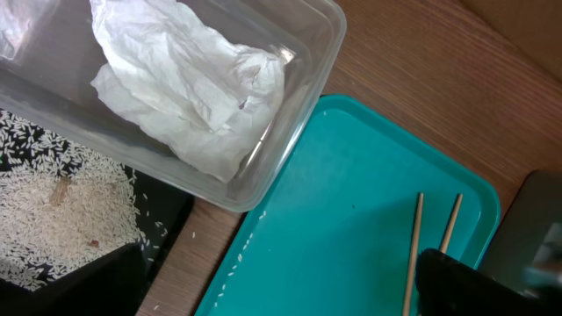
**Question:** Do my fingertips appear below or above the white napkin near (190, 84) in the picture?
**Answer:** Below

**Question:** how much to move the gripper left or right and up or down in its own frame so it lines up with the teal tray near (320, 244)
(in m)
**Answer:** Right: 0.047 metres, down: 0.172 metres

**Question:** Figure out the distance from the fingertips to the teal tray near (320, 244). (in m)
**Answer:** 0.263 metres

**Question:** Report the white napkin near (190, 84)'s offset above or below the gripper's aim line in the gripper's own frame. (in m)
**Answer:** Up: 0.021 metres

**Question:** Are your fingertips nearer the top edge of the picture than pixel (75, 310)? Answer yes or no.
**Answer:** Yes

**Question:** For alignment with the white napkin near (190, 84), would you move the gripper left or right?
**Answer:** Left

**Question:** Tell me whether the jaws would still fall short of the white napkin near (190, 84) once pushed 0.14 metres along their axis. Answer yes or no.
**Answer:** Yes

